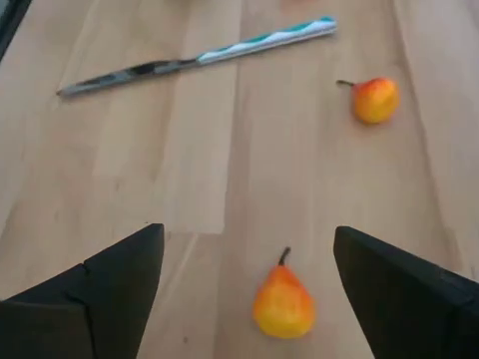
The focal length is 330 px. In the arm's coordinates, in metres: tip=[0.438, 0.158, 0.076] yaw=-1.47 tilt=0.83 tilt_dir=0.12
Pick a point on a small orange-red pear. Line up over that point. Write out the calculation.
Small orange-red pear: at (283, 304)
Spot straight below the gripper: (246, 283)
Error right in the image ≈ 0.017 m
Error up in the image ≈ -0.015 m
Image right, in the arm's axes = (cos(yaw), sin(yaw)) = (cos(-1.47), sin(-1.47)) = (0.101, -0.995)
Image up, in the arm's axes = (-sin(yaw), cos(yaw)) = (0.995, 0.101)
Move = error right × image right + error up × image up = 0.017 × (0.101, -0.995) + (-0.015) × (0.995, 0.101) = (-0.013, -0.018) m
New position = tip + move = (0.438, 0.158) + (-0.013, -0.018) = (0.425, 0.140) m
Length of the move = √((-0.013)² + (-0.018)²) = 0.022 m
Lined up already (within 0.02 m)? 0.022 ≥ 0.02, so no
